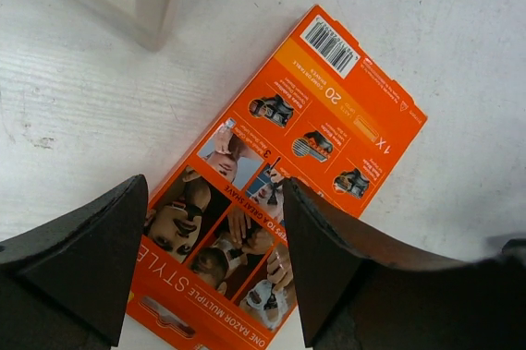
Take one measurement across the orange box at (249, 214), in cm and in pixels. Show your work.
Physical span: about 19.3 cm
Endpoints: (161, 336), (366, 54)
Apparent span = sqrt((366 - 161)^2 + (336 - 54)^2) = 349 px
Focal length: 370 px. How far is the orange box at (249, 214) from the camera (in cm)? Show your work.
Depth = focal length * physical span / apparent span = 370 * 19.3 / 349 = 20.5 cm
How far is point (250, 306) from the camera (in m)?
0.19
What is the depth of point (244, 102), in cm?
18.9
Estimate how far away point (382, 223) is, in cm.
23.8
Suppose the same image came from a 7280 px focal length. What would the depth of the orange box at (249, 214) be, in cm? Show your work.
Depth = focal length * physical span / apparent span = 7280 * 19.3 / 349 = 402.6 cm
